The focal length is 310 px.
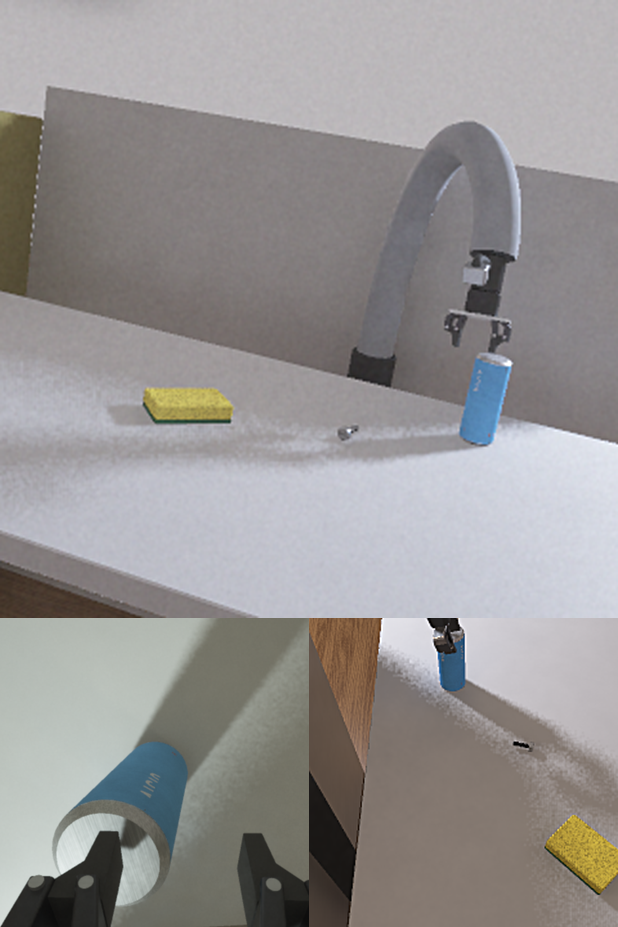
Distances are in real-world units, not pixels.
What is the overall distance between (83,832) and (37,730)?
0.163 metres

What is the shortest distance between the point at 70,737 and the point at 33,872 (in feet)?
0.468

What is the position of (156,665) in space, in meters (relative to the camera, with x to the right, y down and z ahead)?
(0.002, -0.083, 0.236)

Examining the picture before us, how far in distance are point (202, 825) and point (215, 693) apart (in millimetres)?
113

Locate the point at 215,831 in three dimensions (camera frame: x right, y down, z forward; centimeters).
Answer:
(5.4, 5.2, 26.8)

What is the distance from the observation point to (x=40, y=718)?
264mm

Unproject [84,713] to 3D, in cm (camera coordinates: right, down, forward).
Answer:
(-5.6, -4.8, 25.7)

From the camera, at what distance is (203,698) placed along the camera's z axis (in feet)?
0.777

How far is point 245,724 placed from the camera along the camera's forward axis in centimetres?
23.7

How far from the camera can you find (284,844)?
0.856ft

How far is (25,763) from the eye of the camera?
279 millimetres

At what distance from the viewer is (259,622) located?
0.703ft

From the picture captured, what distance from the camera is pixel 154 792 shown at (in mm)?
153

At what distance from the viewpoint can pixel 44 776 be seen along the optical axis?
0.916 ft

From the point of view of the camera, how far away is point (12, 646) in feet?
0.822
